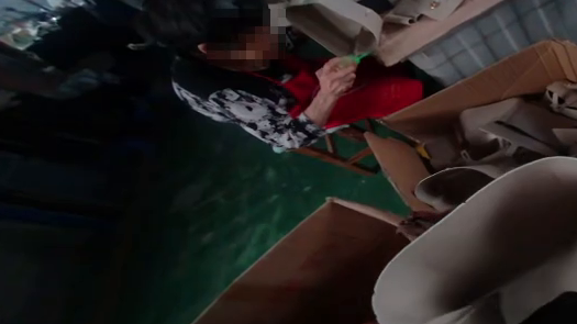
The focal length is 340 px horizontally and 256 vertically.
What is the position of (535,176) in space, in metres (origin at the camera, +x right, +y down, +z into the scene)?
(0.171, 0.019, 0.216)

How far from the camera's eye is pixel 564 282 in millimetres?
298

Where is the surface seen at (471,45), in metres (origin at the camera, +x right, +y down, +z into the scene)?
(0.446, -0.420, 0.812)

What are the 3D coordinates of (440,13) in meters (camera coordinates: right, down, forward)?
(0.328, -0.485, 0.757)

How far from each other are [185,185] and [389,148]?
1697 mm

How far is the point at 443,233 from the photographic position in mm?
244

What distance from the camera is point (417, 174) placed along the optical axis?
955mm

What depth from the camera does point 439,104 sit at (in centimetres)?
95.6

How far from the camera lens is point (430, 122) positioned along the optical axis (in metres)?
1.03

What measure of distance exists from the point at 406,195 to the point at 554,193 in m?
0.58

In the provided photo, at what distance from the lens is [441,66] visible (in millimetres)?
864

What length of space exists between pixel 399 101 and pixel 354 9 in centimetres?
33.2

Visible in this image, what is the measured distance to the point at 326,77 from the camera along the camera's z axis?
854mm

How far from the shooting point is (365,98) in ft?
3.46

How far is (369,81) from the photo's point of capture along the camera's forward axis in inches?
40.13
